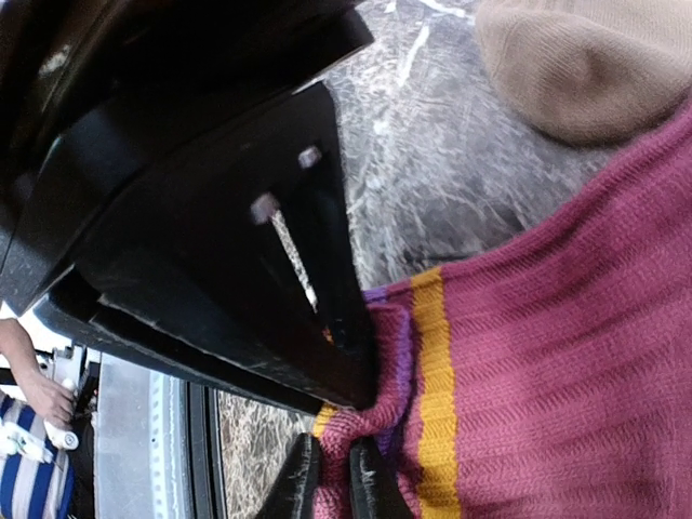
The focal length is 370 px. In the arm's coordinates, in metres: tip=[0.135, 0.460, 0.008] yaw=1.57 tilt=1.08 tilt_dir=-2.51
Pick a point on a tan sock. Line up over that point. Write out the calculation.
Tan sock: pixel (595, 70)
Spot straight below the gripper: (349, 446)
Offset right in the image: about 0.085 m
Offset up in the image: about 0.079 m
Image right, in the arm's axes = (cos(yaw), sin(yaw)) = (cos(1.57), sin(1.57)) = (0.001, 1.000)
Image up, in the arm's axes = (-sin(yaw), cos(yaw)) = (-1.000, 0.001)
Move = offset right * image right + offset up * image up = 0.085 * (0.001, 1.000) + 0.079 * (-1.000, 0.001) = (-0.079, 0.085) m
New position = tip + move = (0.135, 0.460) + (-0.079, 0.085) = (0.056, 0.545) m
Length of the move = sqrt((-0.079)^2 + 0.085^2) = 0.116 m
Already lined up (within 0.02 m)? 0.116 >= 0.02, so no
